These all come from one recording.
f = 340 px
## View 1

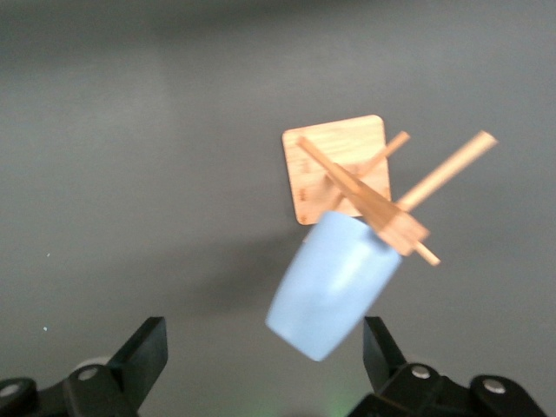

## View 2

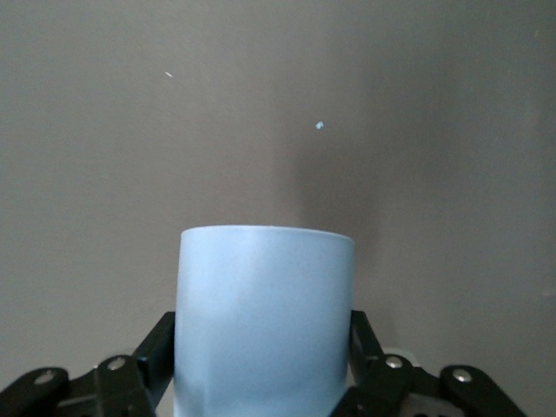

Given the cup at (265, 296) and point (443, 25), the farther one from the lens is point (443, 25).
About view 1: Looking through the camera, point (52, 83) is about 21.3 inches away.
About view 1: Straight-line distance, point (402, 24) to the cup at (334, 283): 18.1 inches.
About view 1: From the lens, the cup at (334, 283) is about 10.0 inches away.
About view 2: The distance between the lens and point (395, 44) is 12.3 inches.
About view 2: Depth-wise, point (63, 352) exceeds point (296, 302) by 7.8 inches.
